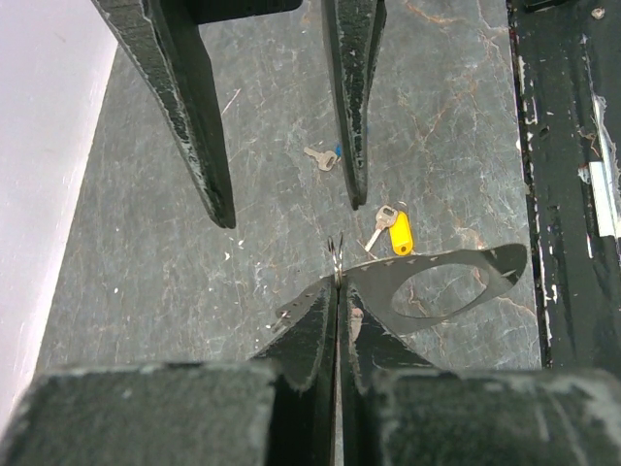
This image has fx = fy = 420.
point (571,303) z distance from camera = 33 cm
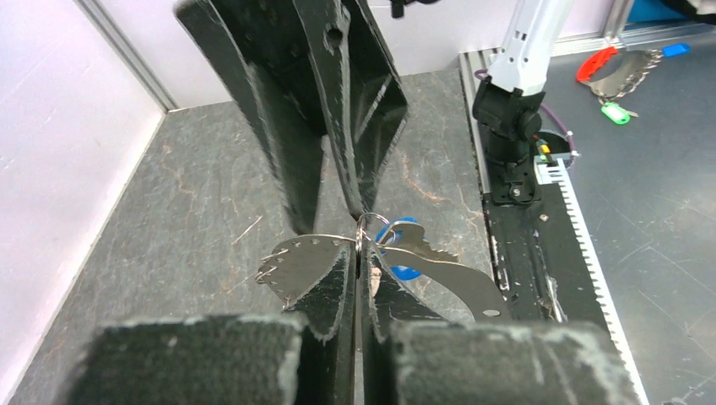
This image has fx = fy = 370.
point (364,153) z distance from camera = 17 cm
